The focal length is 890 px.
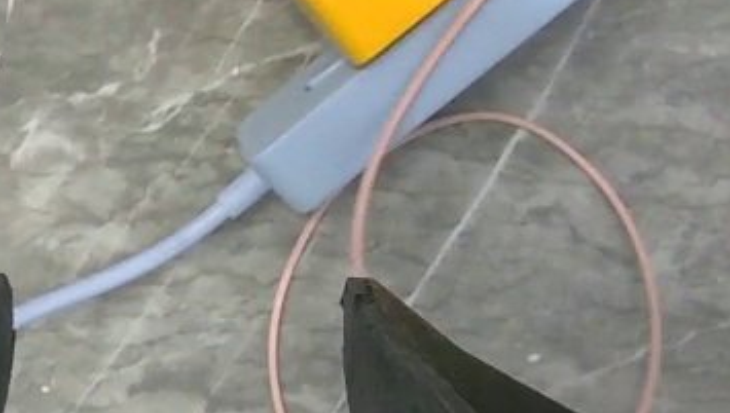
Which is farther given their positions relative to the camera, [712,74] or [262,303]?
[712,74]

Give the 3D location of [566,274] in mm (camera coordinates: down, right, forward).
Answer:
(24, 71, 342)

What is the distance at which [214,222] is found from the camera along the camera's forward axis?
29.8cm

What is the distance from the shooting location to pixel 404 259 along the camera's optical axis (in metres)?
0.328

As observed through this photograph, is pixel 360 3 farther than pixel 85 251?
No

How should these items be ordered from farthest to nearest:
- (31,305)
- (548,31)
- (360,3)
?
(548,31) > (31,305) > (360,3)

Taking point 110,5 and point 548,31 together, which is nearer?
point 110,5

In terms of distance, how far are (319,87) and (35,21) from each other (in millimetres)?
107

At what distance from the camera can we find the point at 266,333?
315mm

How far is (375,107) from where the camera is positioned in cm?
27.6

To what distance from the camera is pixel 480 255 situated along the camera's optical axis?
33.5cm

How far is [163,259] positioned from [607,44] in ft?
0.603

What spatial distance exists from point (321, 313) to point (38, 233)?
0.341ft

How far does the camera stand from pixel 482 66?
27.9 centimetres

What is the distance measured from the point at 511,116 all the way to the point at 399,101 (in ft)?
0.259

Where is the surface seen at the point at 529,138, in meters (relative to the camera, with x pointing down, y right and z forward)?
(-0.025, 0.058, 0.342)

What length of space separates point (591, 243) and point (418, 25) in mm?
120

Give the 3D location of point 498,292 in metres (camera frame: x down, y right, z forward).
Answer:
(0.031, 0.046, 0.336)

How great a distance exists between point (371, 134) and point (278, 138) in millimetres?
28

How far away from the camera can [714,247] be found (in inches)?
14.01

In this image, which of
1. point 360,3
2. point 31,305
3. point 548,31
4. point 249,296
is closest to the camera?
point 360,3

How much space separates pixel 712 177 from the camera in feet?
1.172

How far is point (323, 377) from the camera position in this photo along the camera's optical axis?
31.9 cm
